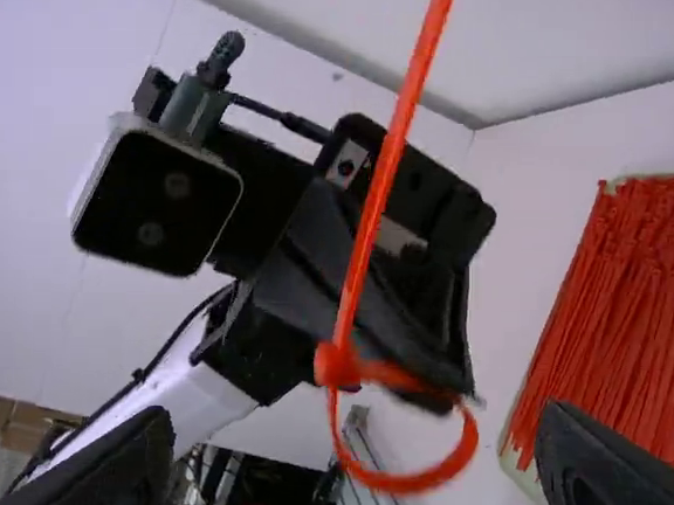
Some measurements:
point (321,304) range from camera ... 0.133 metres
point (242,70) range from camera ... 0.836 metres
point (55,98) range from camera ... 0.780 metres
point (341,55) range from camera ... 0.876 metres
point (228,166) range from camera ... 0.168 metres
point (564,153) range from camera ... 0.647 metres
